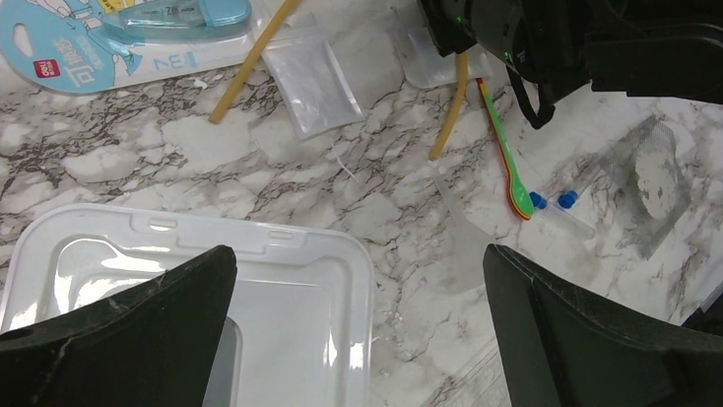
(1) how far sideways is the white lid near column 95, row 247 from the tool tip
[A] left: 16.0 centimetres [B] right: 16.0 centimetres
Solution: [A] left: 16.0 centimetres
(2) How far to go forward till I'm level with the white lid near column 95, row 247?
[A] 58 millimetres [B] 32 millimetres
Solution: [A] 58 millimetres
